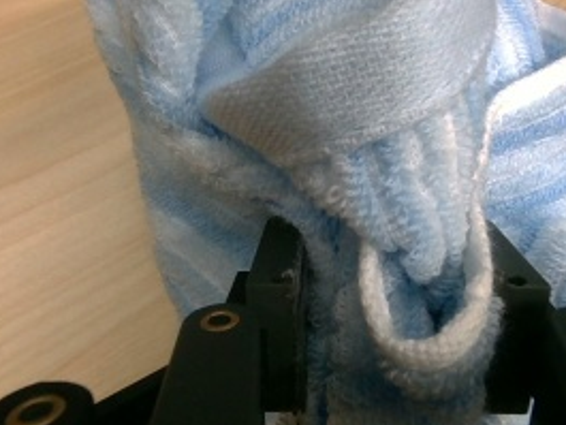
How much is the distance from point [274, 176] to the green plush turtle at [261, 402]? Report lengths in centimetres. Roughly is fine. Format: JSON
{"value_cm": null}
What distance is point [210, 97] from the camera at? Report lengths in centimetres. Roughly is fine. Format: JSON
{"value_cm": 8}
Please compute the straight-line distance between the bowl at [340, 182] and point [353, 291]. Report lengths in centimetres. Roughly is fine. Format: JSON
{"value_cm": null}
Locate the towel and estimate the distance from the camera (centimetres). Format: JSON
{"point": [417, 176], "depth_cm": 7}
